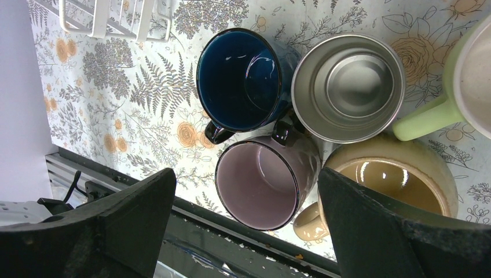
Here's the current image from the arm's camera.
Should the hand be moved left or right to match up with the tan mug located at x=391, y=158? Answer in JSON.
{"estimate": "right"}
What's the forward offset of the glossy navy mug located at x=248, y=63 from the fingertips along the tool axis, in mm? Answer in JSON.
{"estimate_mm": 172}
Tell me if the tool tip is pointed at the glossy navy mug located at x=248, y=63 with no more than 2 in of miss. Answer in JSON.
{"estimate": true}
